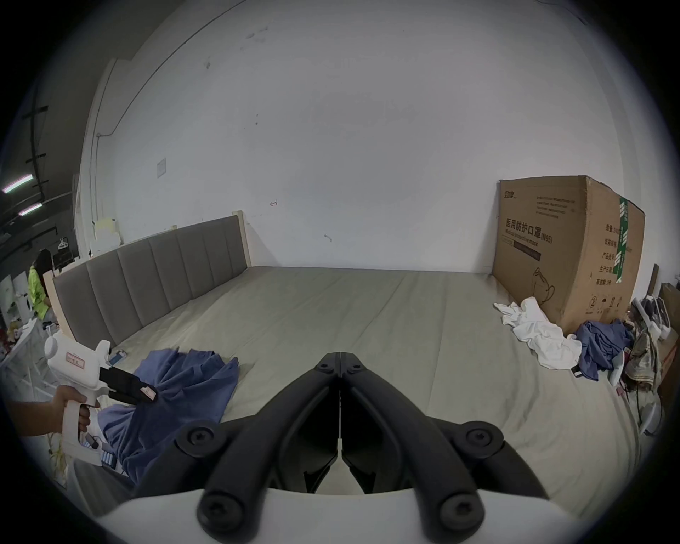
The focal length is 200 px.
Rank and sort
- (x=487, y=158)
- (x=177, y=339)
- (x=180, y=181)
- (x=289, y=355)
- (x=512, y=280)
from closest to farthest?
(x=289, y=355)
(x=177, y=339)
(x=512, y=280)
(x=487, y=158)
(x=180, y=181)

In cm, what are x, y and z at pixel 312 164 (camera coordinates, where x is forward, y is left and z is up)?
(99.1, 14.7, 58.7)

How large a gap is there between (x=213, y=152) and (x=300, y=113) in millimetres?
737

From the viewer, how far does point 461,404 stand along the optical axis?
0.296 m

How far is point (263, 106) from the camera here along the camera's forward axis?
0.916 metres

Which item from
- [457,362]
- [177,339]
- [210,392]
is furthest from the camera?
[177,339]

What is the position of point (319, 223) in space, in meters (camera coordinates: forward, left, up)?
(1.104, 0.113, 0.277)

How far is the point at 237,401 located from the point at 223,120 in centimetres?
163.2

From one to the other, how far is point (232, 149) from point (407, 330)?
57.28 inches

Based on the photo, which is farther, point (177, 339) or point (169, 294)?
point (169, 294)

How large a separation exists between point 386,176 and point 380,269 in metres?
0.496

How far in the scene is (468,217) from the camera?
2.847ft

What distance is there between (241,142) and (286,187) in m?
0.494

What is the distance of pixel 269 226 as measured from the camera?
1197 millimetres

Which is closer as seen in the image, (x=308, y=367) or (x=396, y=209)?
(x=308, y=367)

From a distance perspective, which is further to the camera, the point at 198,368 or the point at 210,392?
the point at 198,368

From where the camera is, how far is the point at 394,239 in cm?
101.9

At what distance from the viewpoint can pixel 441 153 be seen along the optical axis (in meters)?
0.793

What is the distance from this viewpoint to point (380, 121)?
813mm

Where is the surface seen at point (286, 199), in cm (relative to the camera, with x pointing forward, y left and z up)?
(110.5, 31.1, 43.1)

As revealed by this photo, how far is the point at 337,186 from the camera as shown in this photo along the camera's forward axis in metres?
1.001

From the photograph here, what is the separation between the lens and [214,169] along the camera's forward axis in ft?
3.793

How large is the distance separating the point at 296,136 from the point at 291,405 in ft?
4.028
